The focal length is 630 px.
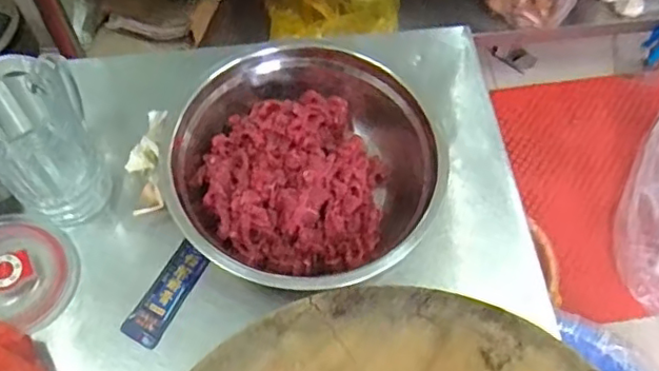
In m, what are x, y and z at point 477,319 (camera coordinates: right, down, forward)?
(0.106, 0.097, 0.455)

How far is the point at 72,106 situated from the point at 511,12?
3.684 ft

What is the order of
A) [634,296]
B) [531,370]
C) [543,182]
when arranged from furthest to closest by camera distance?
[543,182] > [634,296] > [531,370]

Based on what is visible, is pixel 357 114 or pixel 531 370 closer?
pixel 531 370

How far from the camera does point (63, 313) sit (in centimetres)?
49.9

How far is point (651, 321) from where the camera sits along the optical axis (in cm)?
131.8

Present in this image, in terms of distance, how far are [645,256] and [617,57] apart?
1.792ft

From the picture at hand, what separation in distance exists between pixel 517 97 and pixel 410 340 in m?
1.253

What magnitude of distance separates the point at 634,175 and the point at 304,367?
1246 mm

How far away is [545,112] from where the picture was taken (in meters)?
1.563

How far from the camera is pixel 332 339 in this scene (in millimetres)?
447

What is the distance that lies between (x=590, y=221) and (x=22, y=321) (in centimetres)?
125.5

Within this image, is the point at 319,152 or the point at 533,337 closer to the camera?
the point at 533,337

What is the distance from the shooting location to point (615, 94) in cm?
161.2

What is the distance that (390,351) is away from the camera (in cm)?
44.3

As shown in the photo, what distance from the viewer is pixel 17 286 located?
0.484 meters

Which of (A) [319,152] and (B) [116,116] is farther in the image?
(B) [116,116]

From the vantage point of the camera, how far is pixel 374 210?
500 mm

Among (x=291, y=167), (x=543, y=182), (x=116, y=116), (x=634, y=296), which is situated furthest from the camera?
(x=543, y=182)

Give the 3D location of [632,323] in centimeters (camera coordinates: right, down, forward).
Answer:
(62.5, 28.5, 131.8)

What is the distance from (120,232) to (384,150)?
24.0cm

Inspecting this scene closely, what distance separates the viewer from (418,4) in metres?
1.603

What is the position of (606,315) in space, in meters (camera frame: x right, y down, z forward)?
(0.581, 0.274, 1.337)
